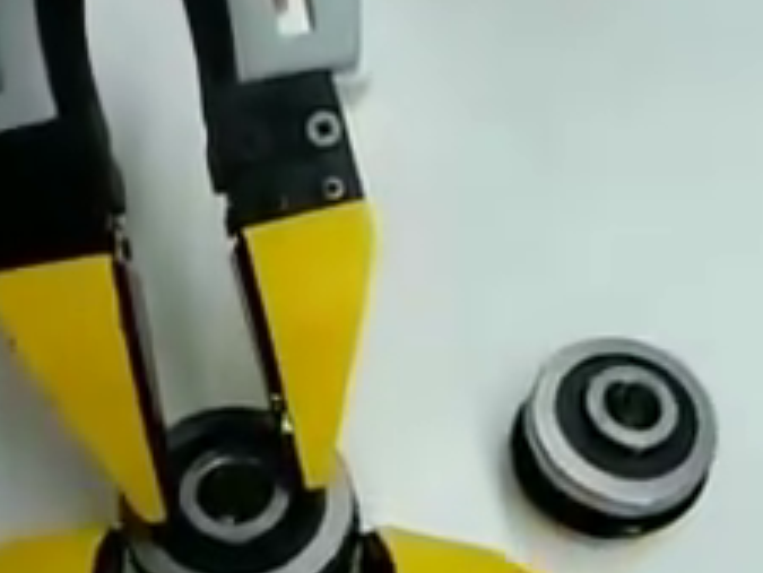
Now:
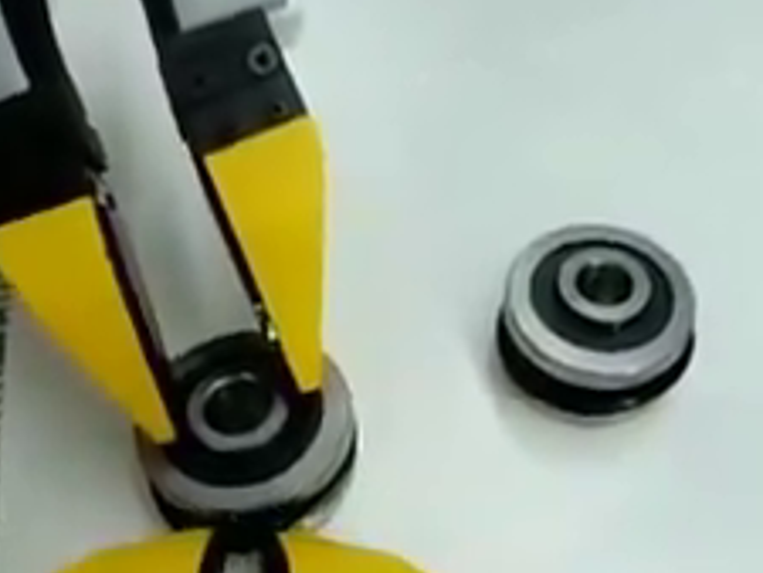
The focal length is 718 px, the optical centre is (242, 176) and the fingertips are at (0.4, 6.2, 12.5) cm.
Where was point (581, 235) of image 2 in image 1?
[613, 349]
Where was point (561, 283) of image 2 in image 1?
[588, 397]
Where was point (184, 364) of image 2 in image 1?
[181, 433]
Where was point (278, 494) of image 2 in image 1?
out of view
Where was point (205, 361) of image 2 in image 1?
[203, 432]
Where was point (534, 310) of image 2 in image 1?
[556, 420]
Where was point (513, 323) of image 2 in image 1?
[533, 430]
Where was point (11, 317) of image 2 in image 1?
out of view
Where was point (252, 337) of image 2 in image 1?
[259, 416]
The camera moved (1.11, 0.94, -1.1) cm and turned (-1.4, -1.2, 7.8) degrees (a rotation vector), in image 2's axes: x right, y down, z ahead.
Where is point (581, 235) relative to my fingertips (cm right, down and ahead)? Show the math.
In image 1: (613, 349)
Lens distortion: too large to triangulate
Depth by eye ≈ 14.4 cm
Right of the camera ≈ 7.4 cm
Down from the camera ≈ 1.3 cm
From the fingertips = (right, down, depth) - fingertips = (7.4, 1.3, 14.4) - (0.4, 6.2, 12.5) = (7.0, -4.9, 1.9) cm
If I closed now, would that point be between the fingertips? no
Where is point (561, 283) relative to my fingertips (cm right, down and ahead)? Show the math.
In image 1: (588, 397)
Lens distortion: too large to triangulate
Depth by eye ≈ 13.3 cm
Right of the camera ≈ 6.4 cm
Down from the camera ≈ 2.1 cm
From the fingertips = (right, down, depth) - fingertips = (6.4, 2.1, 13.3) - (0.4, 6.2, 12.5) = (6.0, -4.1, 0.8) cm
If I closed now, would that point be between the fingertips? no
